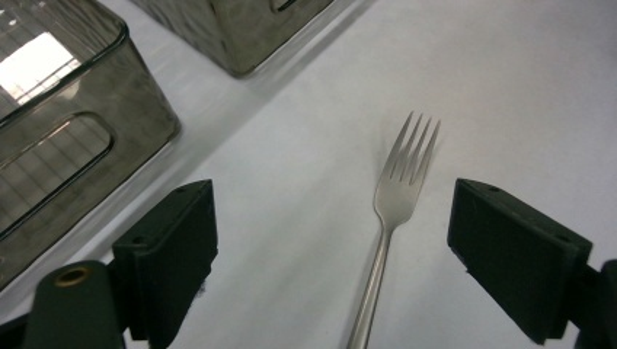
Euclidean distance pixel <154, 67> to the fork at <396, 211> (mm)	185
more distant of pixel <329, 185> / pixel <253, 300>	pixel <329, 185>
the fork at <396, 211> z distance from camera (mm)	181
d(pixel <31, 154>, pixel <136, 93>) (mm)	94
extra depth of pixel <154, 67> over pixel <424, 282> (mm)	47
